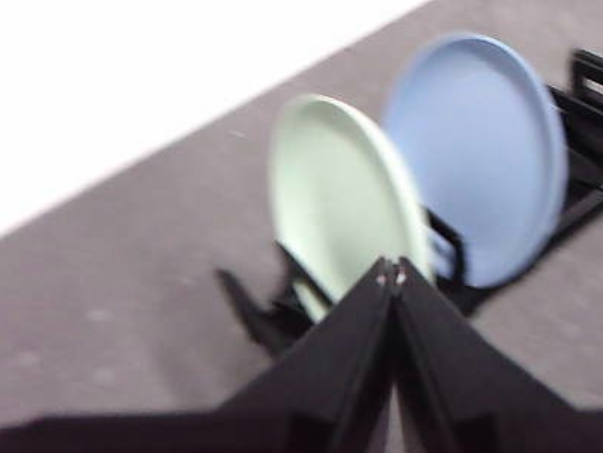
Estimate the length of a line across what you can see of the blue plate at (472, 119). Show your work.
Actual size ≈ 18.8 cm
Edge pixels: (433, 45), (540, 249)
Size in pixels = √((540 - 433)² + (249 - 45)²) = 230 px
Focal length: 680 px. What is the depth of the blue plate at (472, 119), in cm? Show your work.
Distance from the camera = focal length × actual size / size in pixels = 680 × 18.8 / 230 = 55.6 cm
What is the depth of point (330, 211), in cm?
54.8
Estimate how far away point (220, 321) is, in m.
0.587
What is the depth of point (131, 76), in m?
0.761
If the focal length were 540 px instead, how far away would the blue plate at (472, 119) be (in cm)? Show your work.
Distance from the camera = focal length × actual size / size in pixels = 540 × 18.8 / 230 = 44.1 cm
